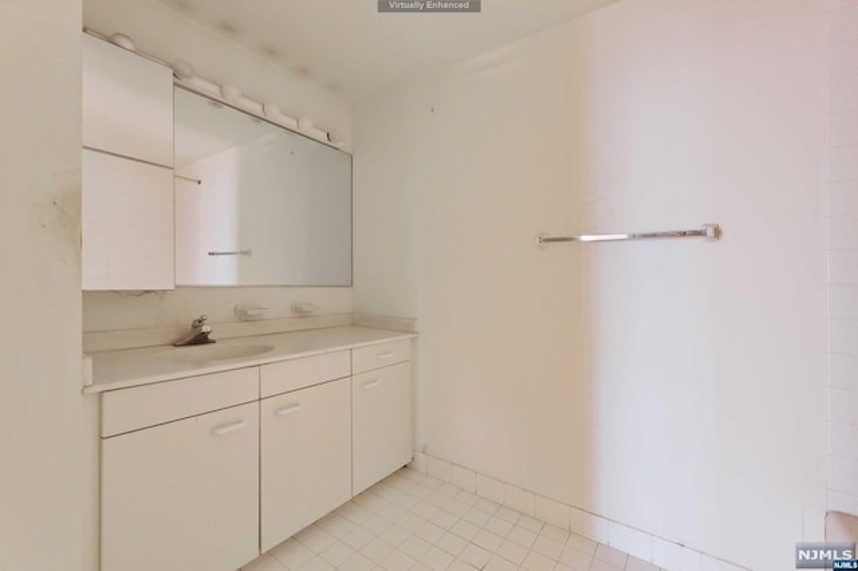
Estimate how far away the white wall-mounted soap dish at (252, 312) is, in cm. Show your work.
Opposite edges: (234, 312), (267, 312)
Physical span ~ 16.0 cm
Apparent span = 267 - 234 = 33 px
Focal length ~ 340 px
Distance = focal length * physical span / apparent span = 340 * 16.0 / 33 = 164.8 cm
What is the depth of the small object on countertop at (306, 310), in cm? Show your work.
Opposite edges: (290, 309), (318, 309)
Physical span ~ 15.5 cm
Apparent span = 318 - 290 = 28 px
Distance = focal length * physical span / apparent span = 340 * 15.5 / 28 = 188.2 cm
